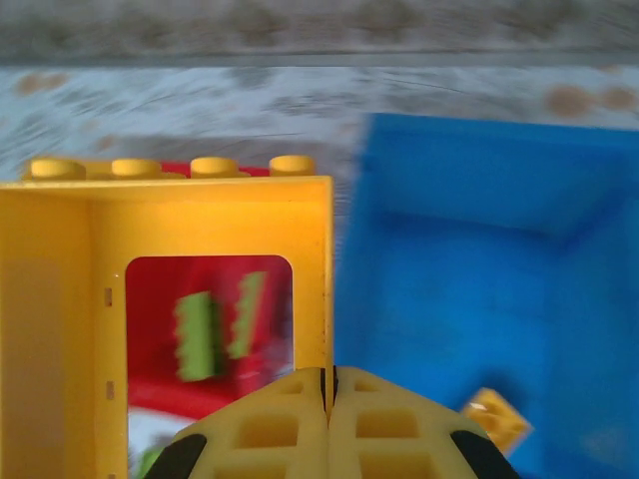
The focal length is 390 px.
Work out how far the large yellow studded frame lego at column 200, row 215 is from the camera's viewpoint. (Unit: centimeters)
11.9 cm
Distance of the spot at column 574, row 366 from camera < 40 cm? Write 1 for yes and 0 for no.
1
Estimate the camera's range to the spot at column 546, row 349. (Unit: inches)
10.6 in
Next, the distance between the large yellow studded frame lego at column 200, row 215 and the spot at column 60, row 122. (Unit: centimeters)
45.1 cm
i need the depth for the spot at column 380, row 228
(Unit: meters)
0.319 m
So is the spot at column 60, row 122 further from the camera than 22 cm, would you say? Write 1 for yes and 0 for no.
1
